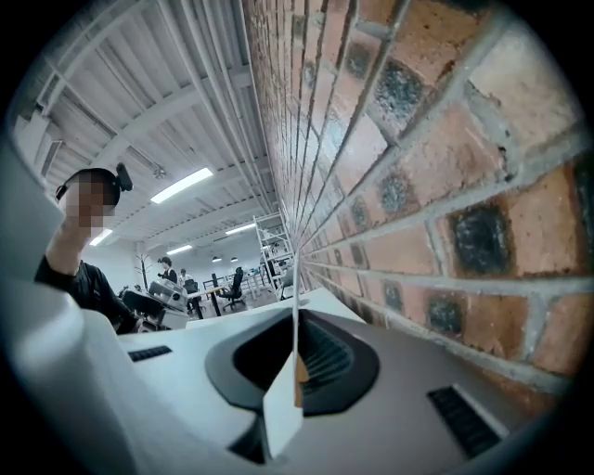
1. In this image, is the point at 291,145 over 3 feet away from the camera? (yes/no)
no
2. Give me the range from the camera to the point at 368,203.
0.5 feet
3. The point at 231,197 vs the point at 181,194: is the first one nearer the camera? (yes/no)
no
